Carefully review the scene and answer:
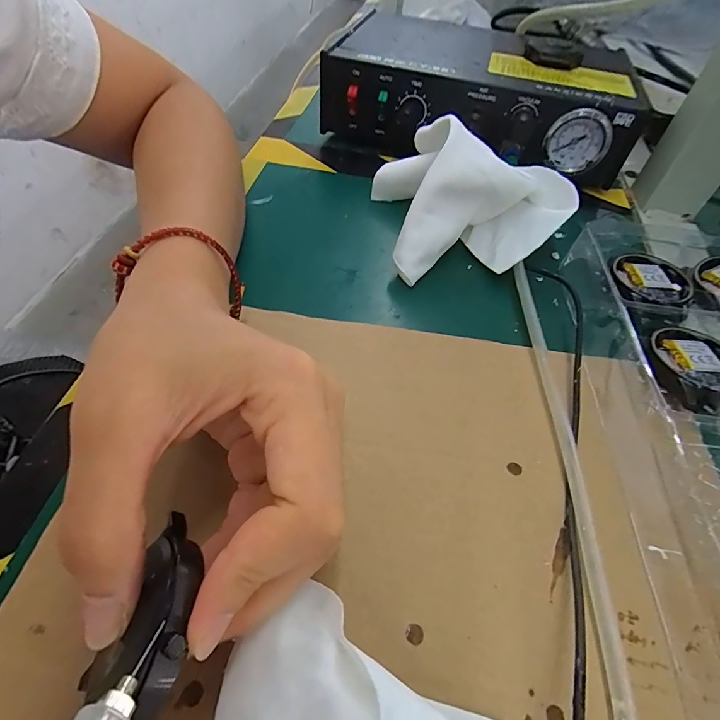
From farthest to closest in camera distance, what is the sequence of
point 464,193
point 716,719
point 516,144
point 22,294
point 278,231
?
point 22,294
point 516,144
point 278,231
point 464,193
point 716,719

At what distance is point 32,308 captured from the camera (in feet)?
3.815

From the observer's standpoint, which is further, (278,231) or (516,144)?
(516,144)

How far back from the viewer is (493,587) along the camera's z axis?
145 mm

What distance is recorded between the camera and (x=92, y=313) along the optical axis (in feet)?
4.135

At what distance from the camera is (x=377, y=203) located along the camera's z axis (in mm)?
299

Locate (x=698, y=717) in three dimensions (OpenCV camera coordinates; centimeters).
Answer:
(10.5, 11.1, 12.7)

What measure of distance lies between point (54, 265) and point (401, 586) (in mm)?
1523

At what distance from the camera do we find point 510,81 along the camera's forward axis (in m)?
0.297

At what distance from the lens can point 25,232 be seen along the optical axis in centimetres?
116.5

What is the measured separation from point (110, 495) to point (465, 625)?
0.386 ft

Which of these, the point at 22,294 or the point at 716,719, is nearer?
the point at 716,719

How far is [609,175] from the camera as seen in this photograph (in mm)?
331

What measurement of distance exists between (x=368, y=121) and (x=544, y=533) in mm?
314

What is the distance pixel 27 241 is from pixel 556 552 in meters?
1.506

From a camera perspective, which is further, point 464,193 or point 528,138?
point 528,138

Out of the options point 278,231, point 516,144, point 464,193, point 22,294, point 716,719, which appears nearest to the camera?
point 716,719

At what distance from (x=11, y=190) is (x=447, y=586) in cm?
146.8

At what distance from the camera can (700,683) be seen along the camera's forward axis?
0.133 meters

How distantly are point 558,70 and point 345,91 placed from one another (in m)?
0.164

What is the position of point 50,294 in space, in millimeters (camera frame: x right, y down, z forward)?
(-913, -192, 1207)

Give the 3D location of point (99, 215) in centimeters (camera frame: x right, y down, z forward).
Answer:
(-89.2, -49.5, 140.2)

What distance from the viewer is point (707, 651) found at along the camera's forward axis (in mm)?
138
